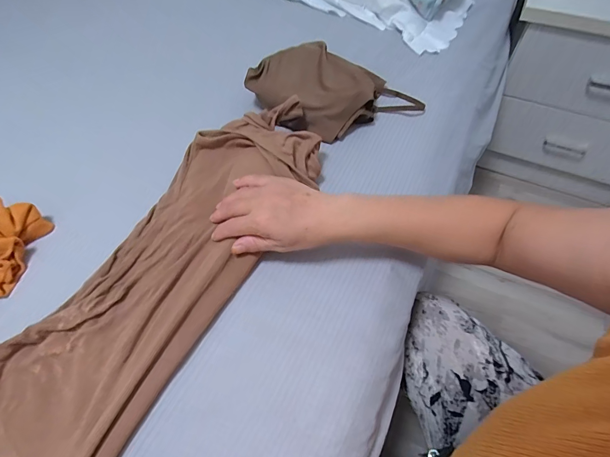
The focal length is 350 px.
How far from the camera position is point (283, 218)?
36.8cm

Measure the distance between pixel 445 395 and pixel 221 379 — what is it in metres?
0.313

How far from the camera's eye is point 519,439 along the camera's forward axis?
9.63 inches

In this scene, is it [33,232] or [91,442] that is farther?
[33,232]

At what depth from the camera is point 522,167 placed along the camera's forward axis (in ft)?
3.438

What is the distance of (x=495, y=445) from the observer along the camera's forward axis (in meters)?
0.261

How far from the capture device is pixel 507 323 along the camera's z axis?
33.34 inches

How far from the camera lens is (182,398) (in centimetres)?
33.5

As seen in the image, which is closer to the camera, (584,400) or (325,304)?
(584,400)

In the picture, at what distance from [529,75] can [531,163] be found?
0.921 feet

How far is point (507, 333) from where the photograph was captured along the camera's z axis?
0.842 m

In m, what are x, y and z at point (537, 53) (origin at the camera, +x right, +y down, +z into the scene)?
(0.533, -0.403, 0.801)

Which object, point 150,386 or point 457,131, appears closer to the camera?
point 150,386

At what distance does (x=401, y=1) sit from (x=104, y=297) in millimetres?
715

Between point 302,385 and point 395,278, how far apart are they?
167 mm

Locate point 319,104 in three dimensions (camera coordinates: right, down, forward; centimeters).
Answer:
(2.1, -18.3, 51.1)

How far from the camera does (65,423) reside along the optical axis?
1.030 ft

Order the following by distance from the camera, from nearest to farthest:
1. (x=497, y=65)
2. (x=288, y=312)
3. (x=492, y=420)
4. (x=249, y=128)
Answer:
1. (x=492, y=420)
2. (x=288, y=312)
3. (x=249, y=128)
4. (x=497, y=65)

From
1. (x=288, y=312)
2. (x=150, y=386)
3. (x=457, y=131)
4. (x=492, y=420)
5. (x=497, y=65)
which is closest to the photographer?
(x=492, y=420)

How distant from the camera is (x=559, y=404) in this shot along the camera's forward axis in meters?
0.242

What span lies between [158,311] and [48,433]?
0.133 meters

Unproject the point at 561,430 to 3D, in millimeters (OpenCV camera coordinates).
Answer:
(165, 130, 224)

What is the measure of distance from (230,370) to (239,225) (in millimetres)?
151
